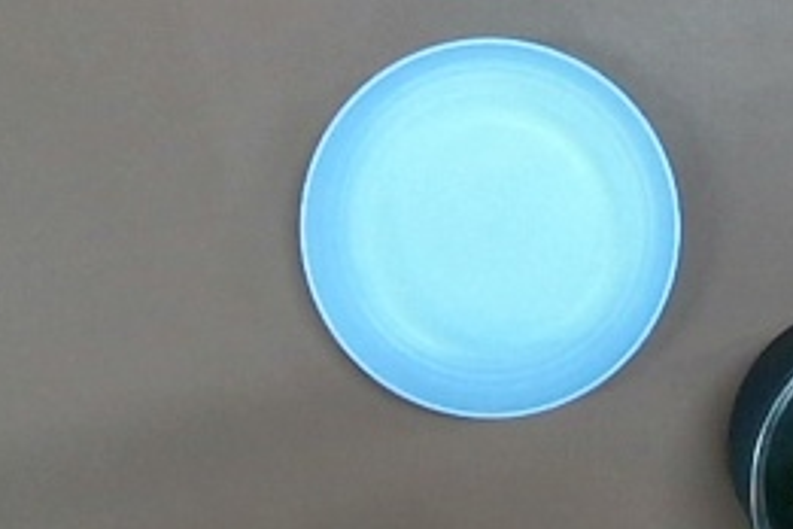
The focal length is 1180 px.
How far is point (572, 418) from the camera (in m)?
0.655
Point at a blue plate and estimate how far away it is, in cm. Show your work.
Pixel: (490, 229)
Edge pixels: (299, 228), (682, 228)
Apparent size = 682 − 299 = 383 px
Physical size ≈ 20.2 cm
Depth = focal length × physical size / apparent size = 1180 × 20.2 / 383 = 62.2 cm
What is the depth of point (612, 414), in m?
0.655
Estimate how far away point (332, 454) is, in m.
0.656
